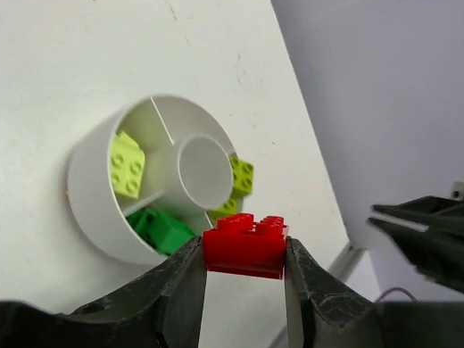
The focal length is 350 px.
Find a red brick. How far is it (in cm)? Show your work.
Location: (245, 246)
Opposite edges: (203, 240), (285, 248)
Apparent span = sqrt((285 - 203)^2 + (248 - 240)^2) = 82 px
True span: about 3.2 cm
Depth = focal length * true span / apparent span = 350 * 3.2 / 82 = 13.7 cm
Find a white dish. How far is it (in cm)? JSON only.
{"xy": [91, 199], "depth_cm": 26.6}
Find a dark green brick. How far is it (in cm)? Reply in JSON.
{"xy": [162, 231], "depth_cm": 26.9}
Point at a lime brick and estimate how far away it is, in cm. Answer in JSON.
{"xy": [127, 163], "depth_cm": 28.0}
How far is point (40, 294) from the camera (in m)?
0.286
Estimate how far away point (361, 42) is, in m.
0.657
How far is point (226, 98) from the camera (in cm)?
51.0
